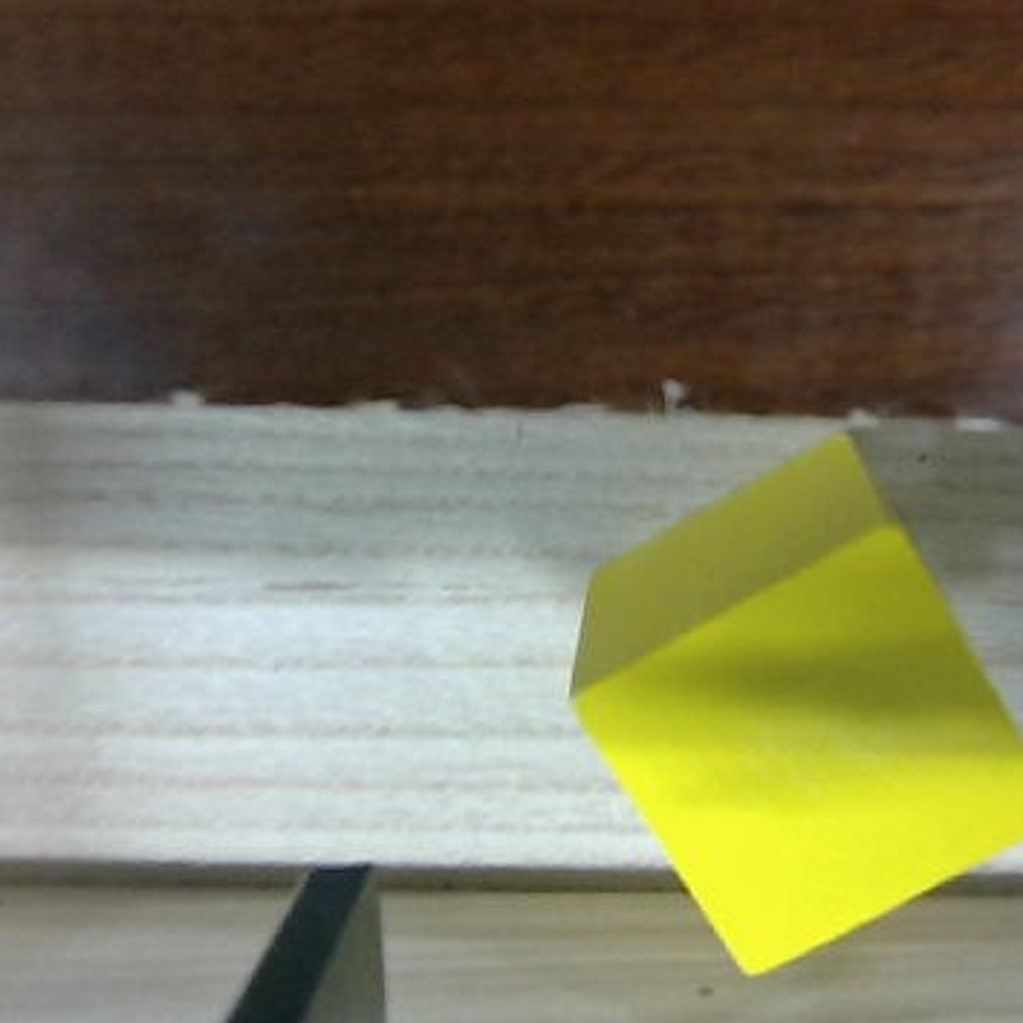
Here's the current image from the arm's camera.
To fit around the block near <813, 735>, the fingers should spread 5.0 cm.
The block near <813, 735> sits 17.8 cm from the camera.
